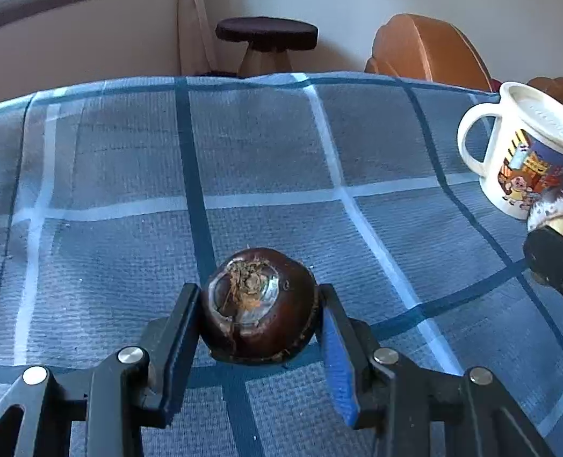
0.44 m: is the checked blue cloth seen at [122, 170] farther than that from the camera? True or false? false
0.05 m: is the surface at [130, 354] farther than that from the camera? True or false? true
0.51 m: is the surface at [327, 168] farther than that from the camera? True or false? false
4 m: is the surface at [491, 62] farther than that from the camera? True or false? false
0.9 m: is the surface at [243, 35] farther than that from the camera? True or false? true
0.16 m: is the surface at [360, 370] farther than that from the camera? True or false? false
